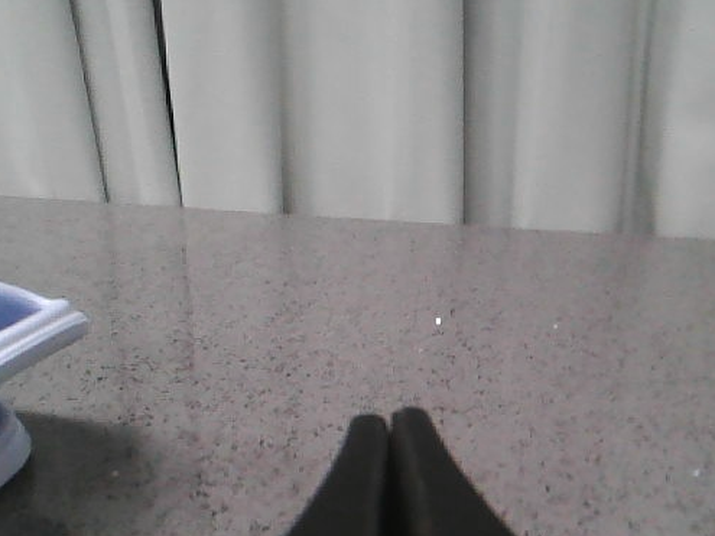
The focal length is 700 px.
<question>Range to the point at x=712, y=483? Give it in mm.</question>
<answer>294 millimetres</answer>
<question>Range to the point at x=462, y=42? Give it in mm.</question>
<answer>587 millimetres</answer>
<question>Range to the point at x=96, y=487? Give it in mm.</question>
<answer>298 millimetres</answer>
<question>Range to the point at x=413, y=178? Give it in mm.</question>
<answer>618 millimetres</answer>
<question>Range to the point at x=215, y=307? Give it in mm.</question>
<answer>464 millimetres</answer>
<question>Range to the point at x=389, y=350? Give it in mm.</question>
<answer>406 millimetres</answer>
